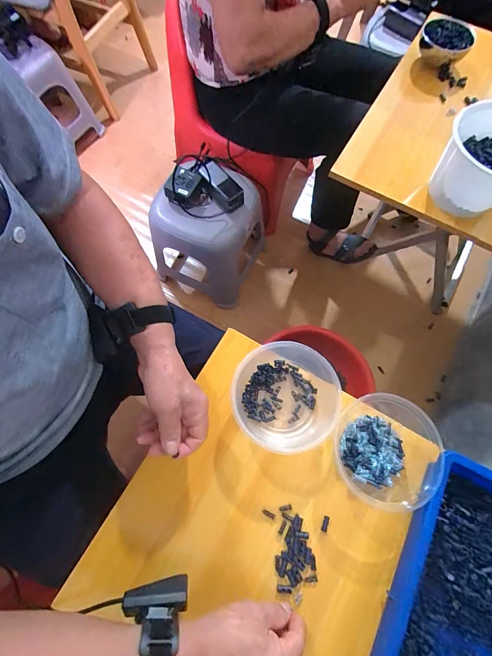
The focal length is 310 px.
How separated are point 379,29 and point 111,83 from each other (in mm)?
1160

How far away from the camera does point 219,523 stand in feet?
1.38

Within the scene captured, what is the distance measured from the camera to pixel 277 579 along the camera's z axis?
1.291ft

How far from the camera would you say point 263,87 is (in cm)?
72.8

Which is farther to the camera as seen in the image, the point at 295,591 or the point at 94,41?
the point at 94,41

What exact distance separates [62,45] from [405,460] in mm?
1681

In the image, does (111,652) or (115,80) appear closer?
(111,652)

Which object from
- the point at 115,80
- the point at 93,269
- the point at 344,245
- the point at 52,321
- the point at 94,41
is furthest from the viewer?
the point at 94,41

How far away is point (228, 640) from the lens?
0.31 metres

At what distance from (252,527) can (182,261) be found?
0.94 metres

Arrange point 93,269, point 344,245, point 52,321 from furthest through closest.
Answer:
point 344,245 > point 93,269 > point 52,321

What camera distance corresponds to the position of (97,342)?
0.39m

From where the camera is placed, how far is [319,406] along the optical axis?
0.46m

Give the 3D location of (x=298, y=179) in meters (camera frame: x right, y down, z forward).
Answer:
(0.221, -0.629, 1.324)

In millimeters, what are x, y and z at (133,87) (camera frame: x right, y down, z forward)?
(-516, -1107, 1440)

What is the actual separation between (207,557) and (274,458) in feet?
0.49

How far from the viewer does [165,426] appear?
0.36m

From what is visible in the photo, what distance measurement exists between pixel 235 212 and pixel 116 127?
982mm

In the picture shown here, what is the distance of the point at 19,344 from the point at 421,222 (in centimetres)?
132.7

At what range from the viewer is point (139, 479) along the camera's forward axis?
1.484 feet

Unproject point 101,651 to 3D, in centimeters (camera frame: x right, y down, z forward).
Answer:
(-12.7, 28.4, 27.5)

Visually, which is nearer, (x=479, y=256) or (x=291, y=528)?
(x=291, y=528)

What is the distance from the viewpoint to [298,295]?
112.5cm
